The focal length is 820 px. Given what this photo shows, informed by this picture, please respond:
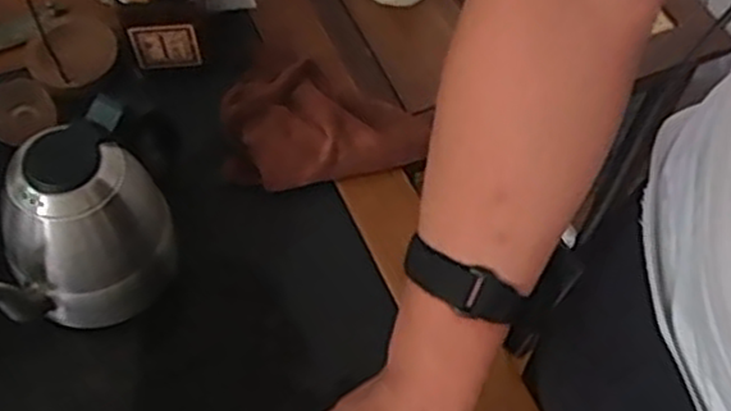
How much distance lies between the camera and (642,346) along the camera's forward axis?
511 millimetres

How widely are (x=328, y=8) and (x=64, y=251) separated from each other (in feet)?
1.70

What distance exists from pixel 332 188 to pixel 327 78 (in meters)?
0.11

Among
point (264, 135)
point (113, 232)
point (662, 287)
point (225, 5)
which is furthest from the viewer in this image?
point (225, 5)

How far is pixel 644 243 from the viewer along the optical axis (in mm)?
510

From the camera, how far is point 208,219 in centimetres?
74.9

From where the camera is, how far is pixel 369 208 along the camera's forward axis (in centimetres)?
76.3

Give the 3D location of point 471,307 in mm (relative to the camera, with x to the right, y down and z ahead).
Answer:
(56, 54, 439)

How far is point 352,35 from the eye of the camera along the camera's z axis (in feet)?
3.26

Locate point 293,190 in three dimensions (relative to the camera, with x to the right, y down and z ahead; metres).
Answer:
(-0.068, -0.015, 0.773)

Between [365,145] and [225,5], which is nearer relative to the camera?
[365,145]

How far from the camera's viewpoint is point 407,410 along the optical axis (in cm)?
45.3

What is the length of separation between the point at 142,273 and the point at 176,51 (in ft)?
0.77

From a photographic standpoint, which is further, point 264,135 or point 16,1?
point 16,1

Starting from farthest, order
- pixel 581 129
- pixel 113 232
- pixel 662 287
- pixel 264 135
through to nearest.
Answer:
pixel 264 135
pixel 113 232
pixel 662 287
pixel 581 129

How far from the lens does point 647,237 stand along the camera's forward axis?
0.51 m

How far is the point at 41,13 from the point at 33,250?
1.086ft

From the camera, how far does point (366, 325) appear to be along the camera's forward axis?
708mm

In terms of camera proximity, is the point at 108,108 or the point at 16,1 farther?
the point at 16,1

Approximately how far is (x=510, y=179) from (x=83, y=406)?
0.43 metres

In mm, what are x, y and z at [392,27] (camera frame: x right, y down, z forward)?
(33, -217, 996)

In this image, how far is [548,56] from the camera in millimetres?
380

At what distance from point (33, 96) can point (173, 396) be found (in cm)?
32.3
